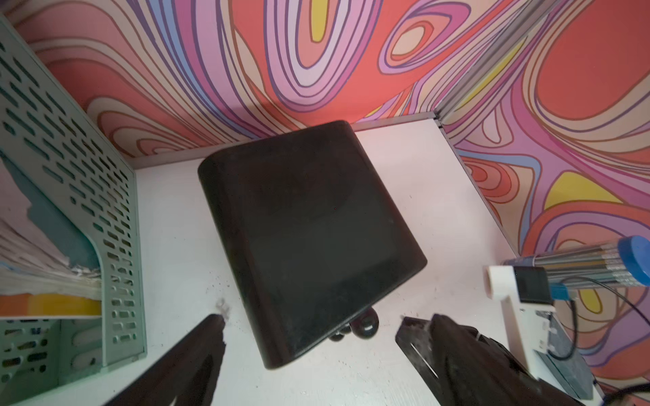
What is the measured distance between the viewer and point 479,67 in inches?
22.10

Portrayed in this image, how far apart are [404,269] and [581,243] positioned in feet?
1.718

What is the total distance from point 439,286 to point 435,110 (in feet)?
1.598

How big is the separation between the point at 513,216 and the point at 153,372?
2.458 ft

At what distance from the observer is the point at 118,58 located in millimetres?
271

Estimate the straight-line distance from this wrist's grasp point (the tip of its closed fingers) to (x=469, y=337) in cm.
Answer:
5.3

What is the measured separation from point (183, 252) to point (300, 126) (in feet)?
1.055

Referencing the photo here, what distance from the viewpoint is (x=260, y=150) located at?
0.805ft

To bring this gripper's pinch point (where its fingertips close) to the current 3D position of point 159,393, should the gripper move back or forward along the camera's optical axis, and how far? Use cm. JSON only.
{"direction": "back", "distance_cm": 3.4}

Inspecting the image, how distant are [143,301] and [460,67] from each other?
76.5 centimetres

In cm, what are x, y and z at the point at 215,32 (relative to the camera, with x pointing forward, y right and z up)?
(29.2, -14.1, 20.1)

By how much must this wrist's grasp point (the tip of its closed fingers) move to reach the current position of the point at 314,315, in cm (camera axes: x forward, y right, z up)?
(10.2, -1.0, -4.4)

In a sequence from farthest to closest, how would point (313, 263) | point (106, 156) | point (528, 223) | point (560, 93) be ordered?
point (528, 223) → point (560, 93) → point (106, 156) → point (313, 263)

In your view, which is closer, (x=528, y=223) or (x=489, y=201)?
(x=528, y=223)

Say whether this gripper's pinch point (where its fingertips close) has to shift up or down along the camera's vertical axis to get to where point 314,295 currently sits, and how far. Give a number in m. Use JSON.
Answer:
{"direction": "down", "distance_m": 0.030}

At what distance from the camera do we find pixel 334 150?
0.896ft

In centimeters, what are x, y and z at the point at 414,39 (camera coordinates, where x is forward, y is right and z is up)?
(43.0, 16.9, 28.6)

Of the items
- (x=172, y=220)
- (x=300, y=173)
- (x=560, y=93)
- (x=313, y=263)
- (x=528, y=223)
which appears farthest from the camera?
(x=528, y=223)

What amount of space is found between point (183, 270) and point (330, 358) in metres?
0.251

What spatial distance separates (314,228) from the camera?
22.9 cm

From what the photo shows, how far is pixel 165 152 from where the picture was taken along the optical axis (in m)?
0.411

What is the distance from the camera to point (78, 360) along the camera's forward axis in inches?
10.39

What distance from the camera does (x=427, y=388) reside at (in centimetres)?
36.6

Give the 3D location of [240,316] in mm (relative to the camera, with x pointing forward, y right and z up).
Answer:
(333, -125, -160)

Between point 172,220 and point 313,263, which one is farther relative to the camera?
point 172,220

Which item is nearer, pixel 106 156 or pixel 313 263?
pixel 313 263

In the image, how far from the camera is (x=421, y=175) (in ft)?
1.786
